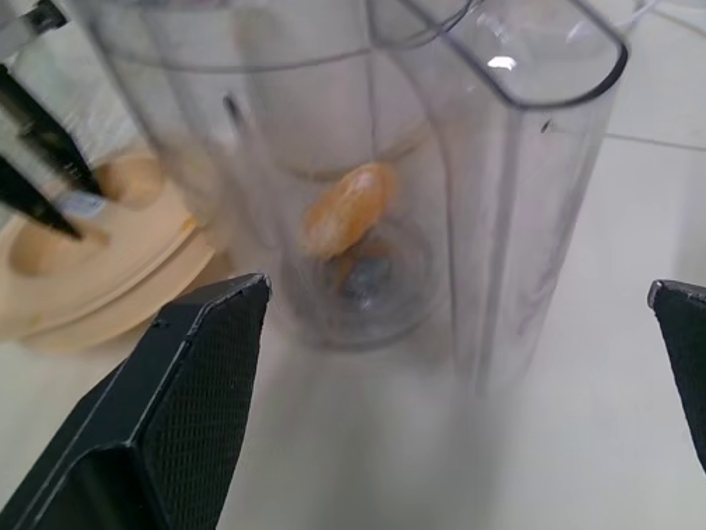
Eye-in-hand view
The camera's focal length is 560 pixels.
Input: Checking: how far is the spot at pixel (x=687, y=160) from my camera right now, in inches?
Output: 12.4 inches
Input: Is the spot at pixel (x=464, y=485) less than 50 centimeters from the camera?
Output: Yes
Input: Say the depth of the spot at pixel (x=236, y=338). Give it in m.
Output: 0.086 meters
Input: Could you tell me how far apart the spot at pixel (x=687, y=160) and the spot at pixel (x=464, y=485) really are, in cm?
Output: 23.6 centimeters
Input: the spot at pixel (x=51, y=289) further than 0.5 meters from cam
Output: No
